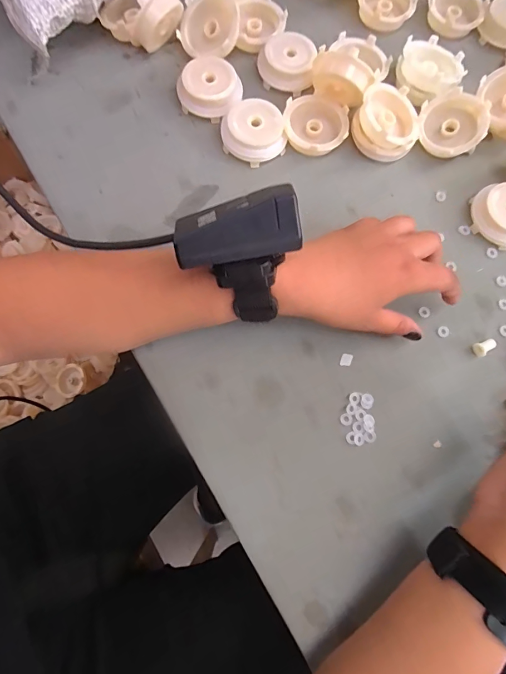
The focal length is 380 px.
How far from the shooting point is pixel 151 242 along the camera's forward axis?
0.22 m

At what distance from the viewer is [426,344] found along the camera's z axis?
31.1 cm

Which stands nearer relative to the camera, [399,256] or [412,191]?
[399,256]

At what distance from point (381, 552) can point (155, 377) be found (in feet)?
0.67

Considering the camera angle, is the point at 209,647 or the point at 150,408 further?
the point at 150,408

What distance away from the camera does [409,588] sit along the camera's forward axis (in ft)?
0.76

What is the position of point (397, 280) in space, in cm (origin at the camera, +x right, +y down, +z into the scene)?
(9.5, -3.8, 25.4)

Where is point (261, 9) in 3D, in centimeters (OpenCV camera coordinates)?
(0.9, -32.7, 38.1)

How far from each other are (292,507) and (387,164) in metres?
0.30

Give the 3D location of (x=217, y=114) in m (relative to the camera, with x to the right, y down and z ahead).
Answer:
(-0.032, -0.202, 0.347)

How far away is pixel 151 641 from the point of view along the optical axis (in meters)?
0.32

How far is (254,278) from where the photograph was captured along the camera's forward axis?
22.0cm

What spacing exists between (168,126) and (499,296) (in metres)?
0.33

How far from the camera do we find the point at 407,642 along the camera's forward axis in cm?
21.2

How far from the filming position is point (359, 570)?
0.870 feet

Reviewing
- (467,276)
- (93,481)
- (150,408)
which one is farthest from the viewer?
(150,408)

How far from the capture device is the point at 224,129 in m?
0.34

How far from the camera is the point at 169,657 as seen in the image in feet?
1.03

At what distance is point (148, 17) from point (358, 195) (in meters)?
0.24

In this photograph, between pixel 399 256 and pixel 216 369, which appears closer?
pixel 399 256

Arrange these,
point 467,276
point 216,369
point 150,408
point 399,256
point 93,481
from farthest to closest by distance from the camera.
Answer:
point 150,408
point 93,481
point 467,276
point 216,369
point 399,256

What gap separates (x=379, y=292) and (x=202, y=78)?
0.836 feet

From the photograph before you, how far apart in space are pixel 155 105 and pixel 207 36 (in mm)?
83
